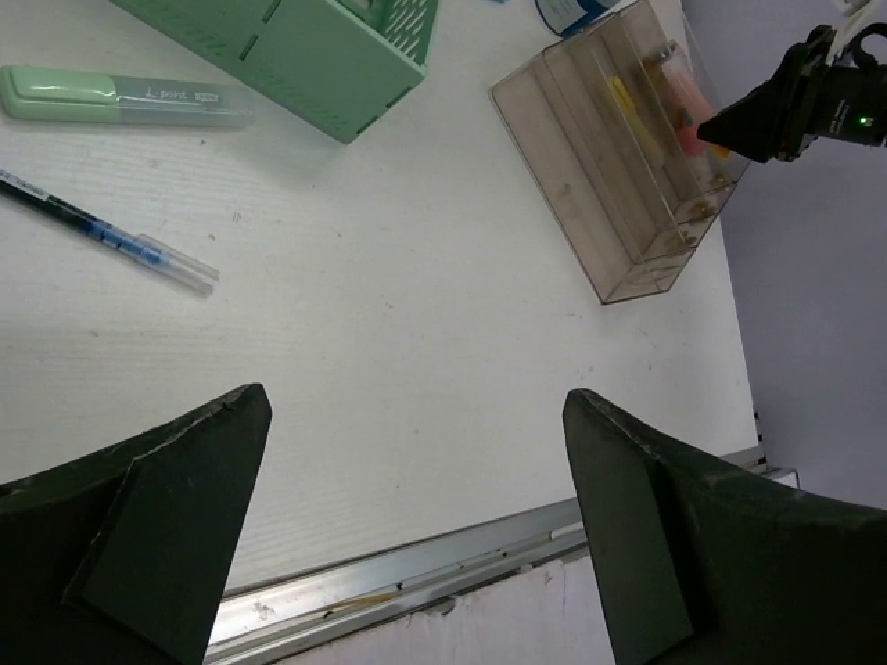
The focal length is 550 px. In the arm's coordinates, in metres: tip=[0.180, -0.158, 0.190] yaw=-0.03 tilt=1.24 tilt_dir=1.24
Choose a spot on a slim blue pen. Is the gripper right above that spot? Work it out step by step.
Slim blue pen: at (146, 250)
Where the gripper would land: (204, 433)
Error right in the image ≈ -0.041 m
Error up in the image ≈ 0.089 m
Image right, in the arm's axes = (cos(yaw), sin(yaw)) = (cos(-0.03), sin(-0.03)) = (1.000, -0.030)
Image up, in the arm's axes = (-sin(yaw), cos(yaw)) = (0.030, 1.000)
Move = error right * image right + error up * image up = -0.041 * (1.000, -0.030) + 0.089 * (0.030, 1.000) = (-0.038, 0.090) m
Target = tip + move = (0.180, -0.158) + (-0.038, 0.090) = (0.142, -0.068) m
Length of the move = sqrt((-0.038)^2 + 0.090^2) = 0.098 m
Lined up (within 0.02 m)? 0.098 >= 0.02, so no
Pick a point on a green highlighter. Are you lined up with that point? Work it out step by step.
Green highlighter: at (35, 93)
Where the gripper would land: (204, 433)
Error right in the image ≈ -0.096 m
Error up in the image ≈ 0.148 m
Image right, in the arm's axes = (cos(yaw), sin(yaw)) = (cos(-0.03), sin(-0.03)) = (1.000, -0.030)
Image up, in the arm's axes = (-sin(yaw), cos(yaw)) = (0.030, 1.000)
Move = error right * image right + error up * image up = -0.096 * (1.000, -0.030) + 0.148 * (0.030, 1.000) = (-0.092, 0.151) m
Target = tip + move = (0.180, -0.158) + (-0.092, 0.151) = (0.088, -0.007) m
Length of the move = sqrt((-0.092)^2 + 0.151^2) = 0.177 m
Lined up (within 0.02 m)? 0.177 >= 0.02, so no
